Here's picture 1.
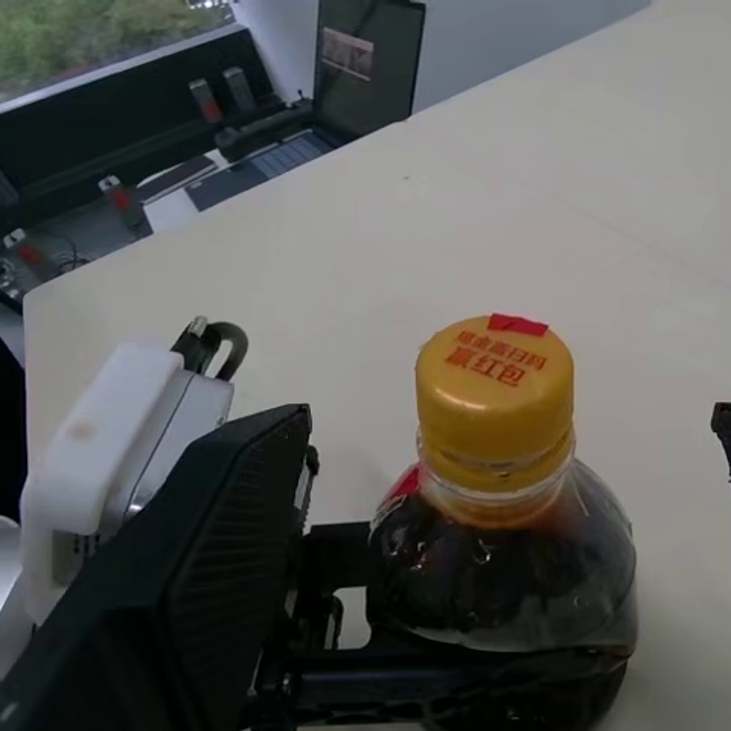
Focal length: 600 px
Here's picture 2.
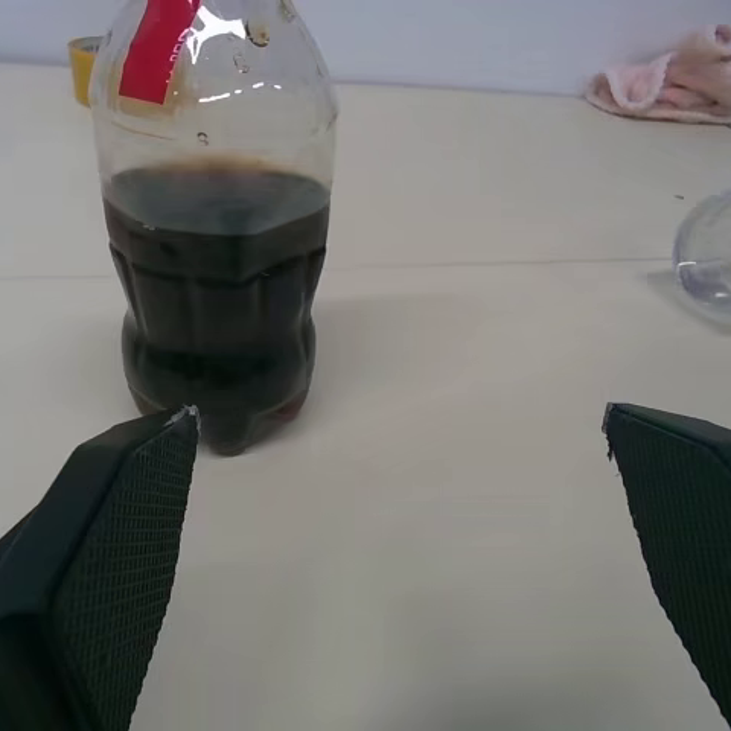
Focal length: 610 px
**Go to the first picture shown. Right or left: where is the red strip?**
right

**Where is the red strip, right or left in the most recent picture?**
left

